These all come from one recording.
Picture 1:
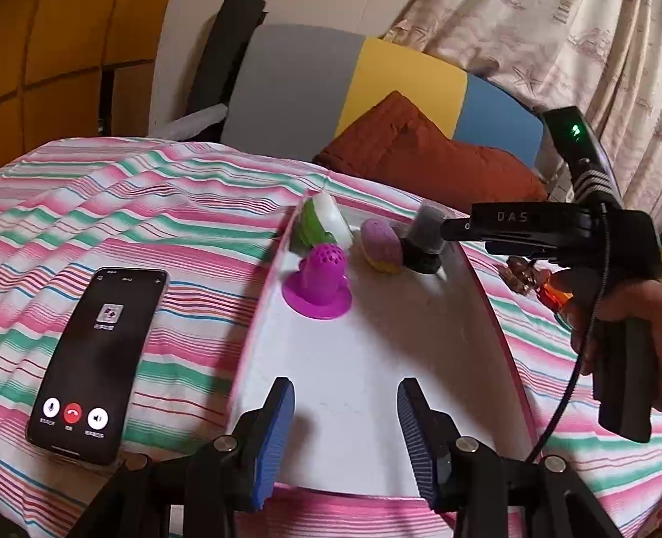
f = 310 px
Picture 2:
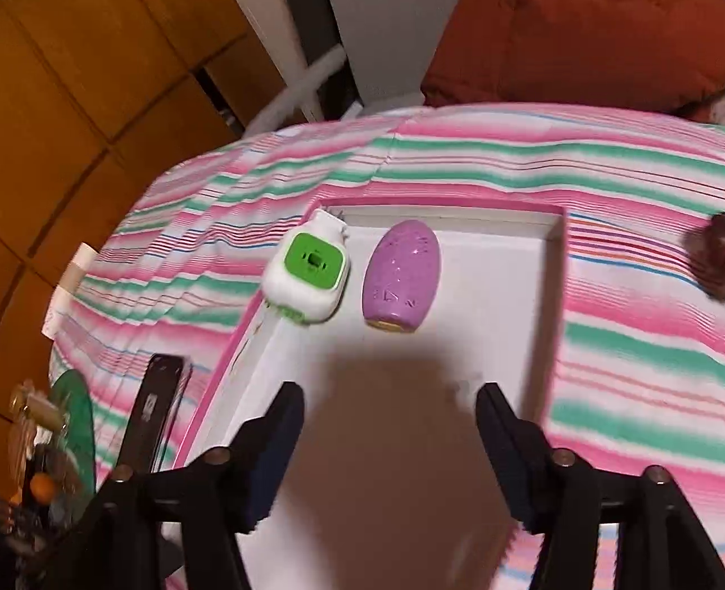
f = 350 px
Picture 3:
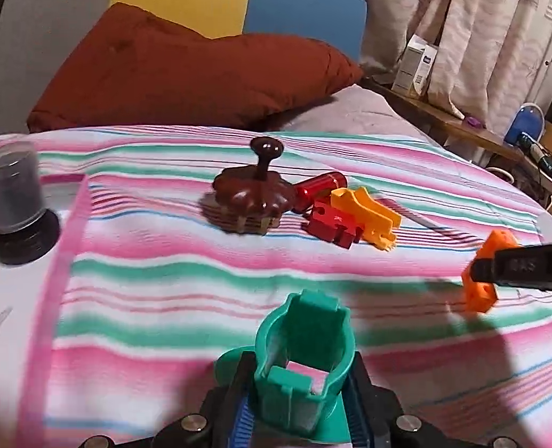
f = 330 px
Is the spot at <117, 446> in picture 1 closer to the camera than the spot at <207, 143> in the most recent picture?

Yep.

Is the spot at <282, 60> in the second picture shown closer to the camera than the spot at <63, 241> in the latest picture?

Nope.

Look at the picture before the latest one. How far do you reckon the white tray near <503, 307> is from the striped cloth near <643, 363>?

About 8.6 cm.

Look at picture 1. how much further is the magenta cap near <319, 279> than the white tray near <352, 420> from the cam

About 5.4 cm.

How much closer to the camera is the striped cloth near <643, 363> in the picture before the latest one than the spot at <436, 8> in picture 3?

79.4 cm.

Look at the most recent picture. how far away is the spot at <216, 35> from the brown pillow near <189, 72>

About 43.7 cm.

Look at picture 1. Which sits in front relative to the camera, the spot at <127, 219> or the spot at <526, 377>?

The spot at <526, 377>.

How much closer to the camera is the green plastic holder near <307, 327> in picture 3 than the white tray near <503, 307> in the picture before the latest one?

6.8 cm.

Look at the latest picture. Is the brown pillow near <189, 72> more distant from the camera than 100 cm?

Nope.

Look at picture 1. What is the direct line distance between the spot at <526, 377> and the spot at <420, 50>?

About 117.9 cm.

